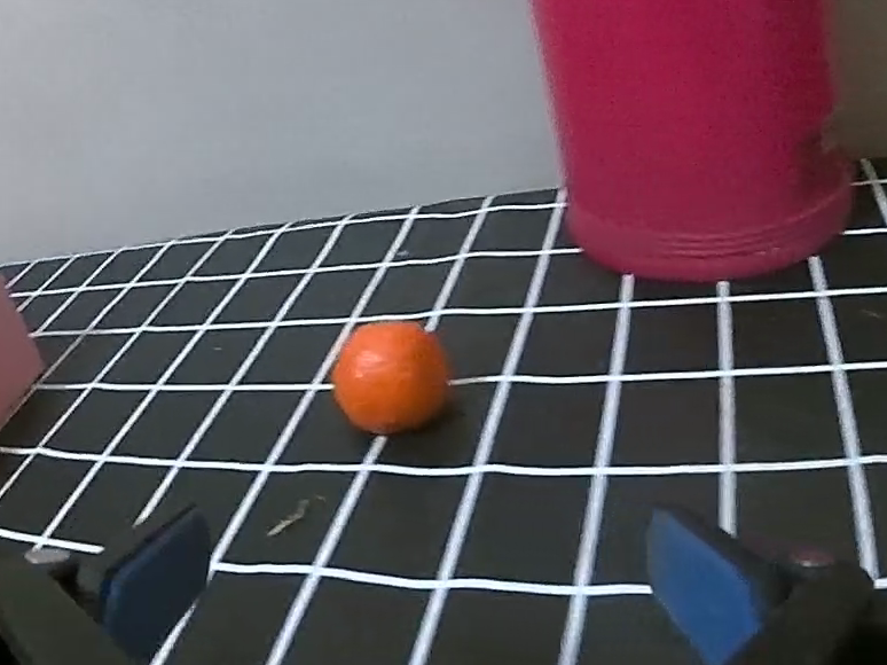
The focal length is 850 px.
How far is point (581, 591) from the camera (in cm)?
21.6
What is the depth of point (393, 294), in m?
0.381
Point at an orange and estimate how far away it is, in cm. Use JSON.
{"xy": [390, 381], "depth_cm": 27.8}
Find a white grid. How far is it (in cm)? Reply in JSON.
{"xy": [542, 261], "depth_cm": 37.2}
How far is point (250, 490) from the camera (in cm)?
28.6
